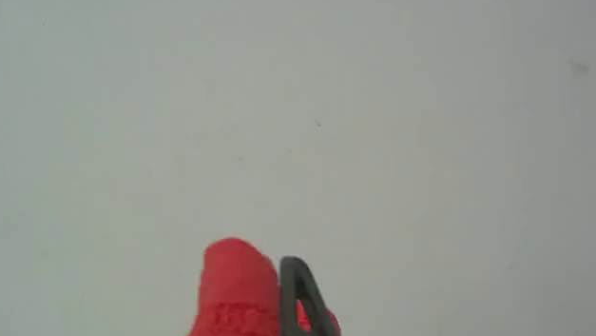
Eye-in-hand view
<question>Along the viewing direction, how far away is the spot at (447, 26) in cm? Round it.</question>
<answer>35 cm</answer>
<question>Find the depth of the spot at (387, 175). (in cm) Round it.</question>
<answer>38 cm</answer>
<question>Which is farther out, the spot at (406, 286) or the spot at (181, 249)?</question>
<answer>The spot at (181, 249)</answer>
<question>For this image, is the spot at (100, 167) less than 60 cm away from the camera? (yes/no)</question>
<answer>Yes</answer>
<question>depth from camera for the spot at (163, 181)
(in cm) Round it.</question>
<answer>44 cm</answer>
